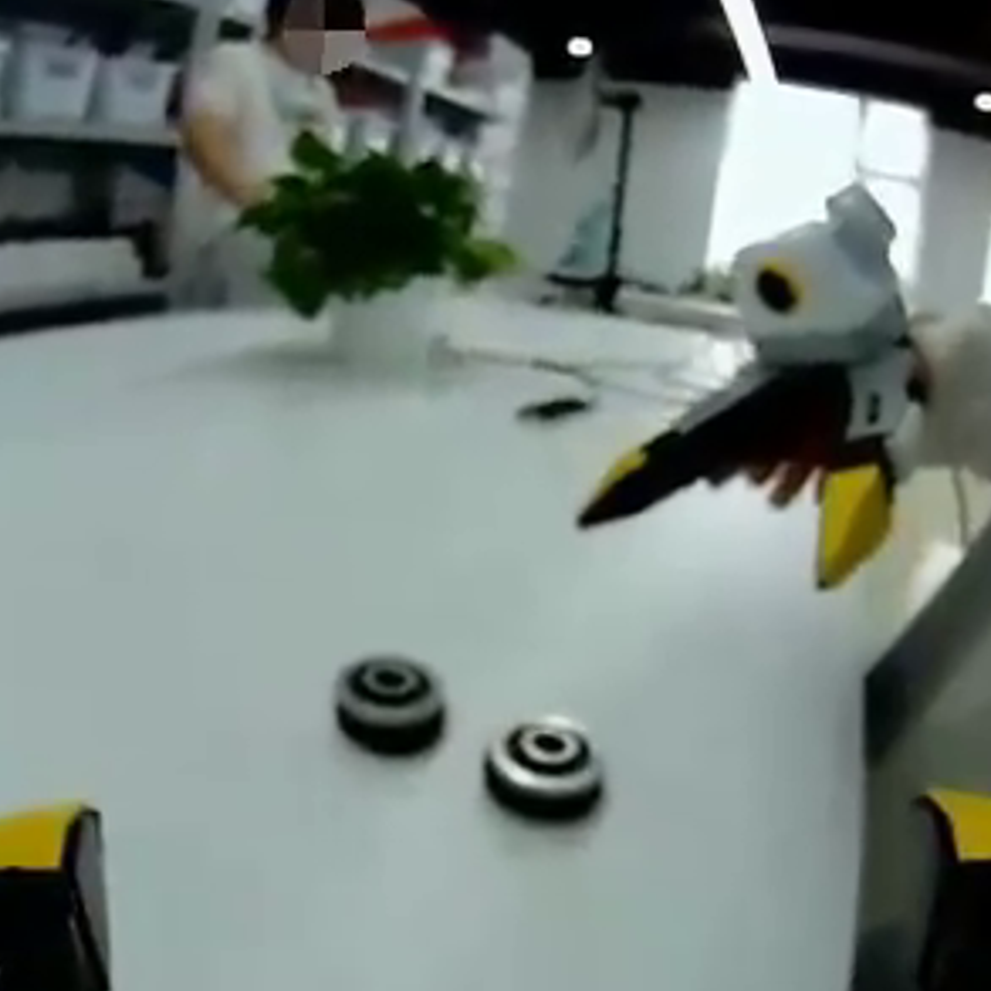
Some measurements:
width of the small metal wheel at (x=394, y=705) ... 1.6 inches
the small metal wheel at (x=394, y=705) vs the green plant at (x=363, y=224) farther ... The green plant
